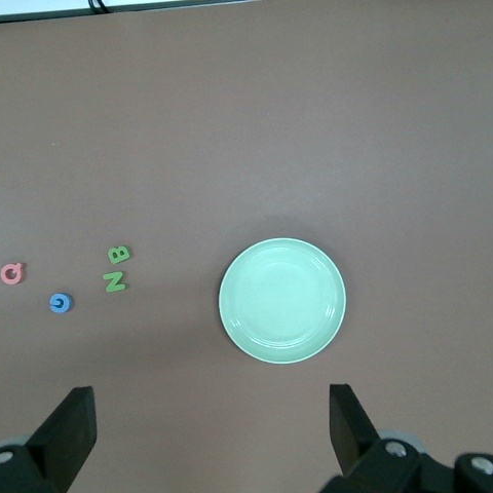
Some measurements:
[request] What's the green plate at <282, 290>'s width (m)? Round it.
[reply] 0.20 metres or so.
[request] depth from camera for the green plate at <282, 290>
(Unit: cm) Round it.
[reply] Somewhere near 64 centimetres.
